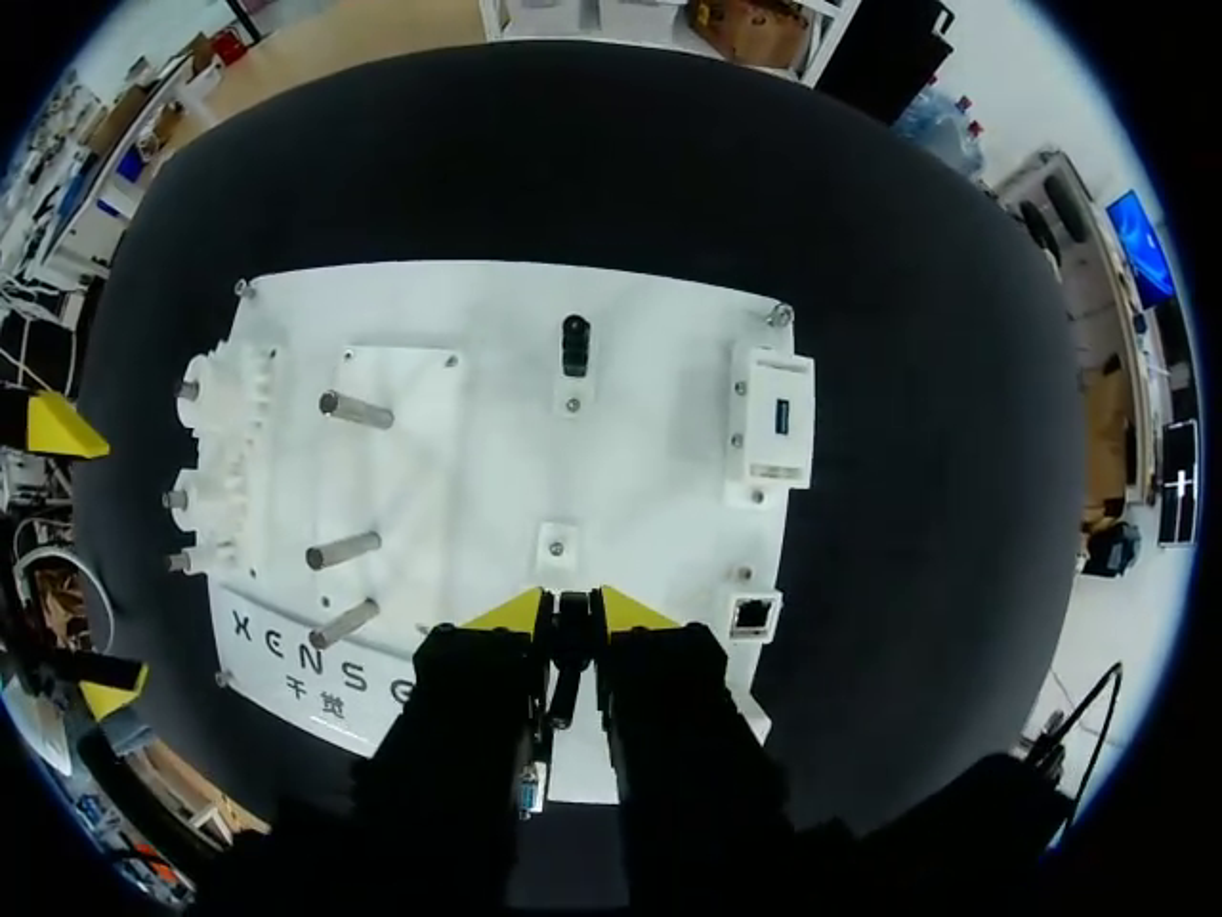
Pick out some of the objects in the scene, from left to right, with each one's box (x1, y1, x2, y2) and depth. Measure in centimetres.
1. white plastic board: [210, 262, 792, 802], 15.0 cm
2. metal peg: [306, 531, 382, 571], 10.5 cm
3. metal peg: [309, 600, 380, 650], 12.0 cm
4. metal peg: [319, 390, 393, 430], 10.9 cm
5. white socket block: [726, 346, 815, 506], 13.4 cm

